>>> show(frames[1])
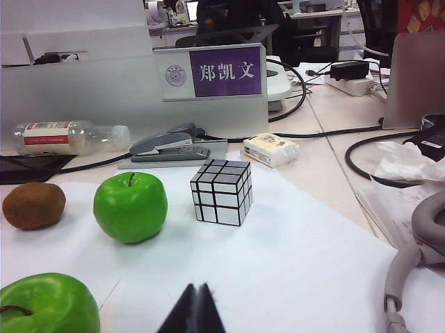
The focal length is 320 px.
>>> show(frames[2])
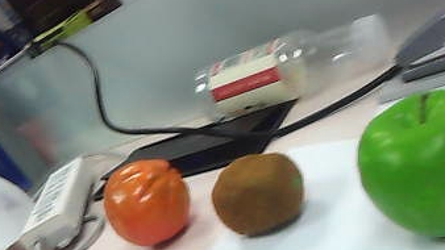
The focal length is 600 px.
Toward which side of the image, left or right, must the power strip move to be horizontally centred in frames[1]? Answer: left
